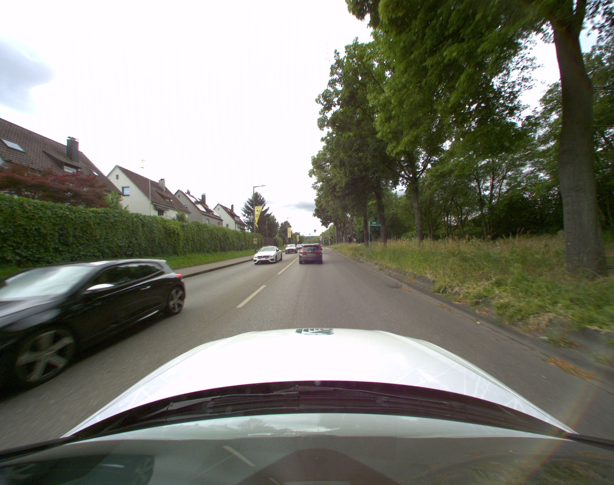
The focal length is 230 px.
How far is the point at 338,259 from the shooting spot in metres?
21.0

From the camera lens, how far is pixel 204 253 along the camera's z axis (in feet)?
78.1

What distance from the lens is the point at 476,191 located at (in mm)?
27335

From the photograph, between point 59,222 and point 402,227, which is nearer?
point 59,222

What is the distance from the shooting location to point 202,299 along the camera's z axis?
6768mm

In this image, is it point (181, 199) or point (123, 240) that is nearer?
point (123, 240)

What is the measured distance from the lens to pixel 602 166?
14204mm

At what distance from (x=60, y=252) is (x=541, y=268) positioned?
59.9 feet

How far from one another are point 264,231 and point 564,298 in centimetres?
5846

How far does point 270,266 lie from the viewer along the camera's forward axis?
1629 centimetres

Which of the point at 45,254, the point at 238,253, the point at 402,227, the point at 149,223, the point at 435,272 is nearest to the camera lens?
the point at 435,272

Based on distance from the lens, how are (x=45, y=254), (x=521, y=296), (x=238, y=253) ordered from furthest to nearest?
(x=238, y=253) → (x=45, y=254) → (x=521, y=296)

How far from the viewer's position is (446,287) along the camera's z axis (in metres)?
6.12

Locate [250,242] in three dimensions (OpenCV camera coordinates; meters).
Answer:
(-10.61, 0.28, 40.33)

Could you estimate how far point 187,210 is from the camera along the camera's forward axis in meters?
41.8

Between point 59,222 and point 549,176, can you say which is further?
point 549,176

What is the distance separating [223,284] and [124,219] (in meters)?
9.72

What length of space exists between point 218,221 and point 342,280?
5172 centimetres

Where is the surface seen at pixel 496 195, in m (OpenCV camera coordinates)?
(22.29, -5.45, 27.69)

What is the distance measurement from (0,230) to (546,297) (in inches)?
644

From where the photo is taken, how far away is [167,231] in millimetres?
17596

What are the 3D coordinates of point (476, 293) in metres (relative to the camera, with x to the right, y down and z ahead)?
(3.60, 1.13, 5.01)

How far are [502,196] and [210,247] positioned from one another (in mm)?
31488
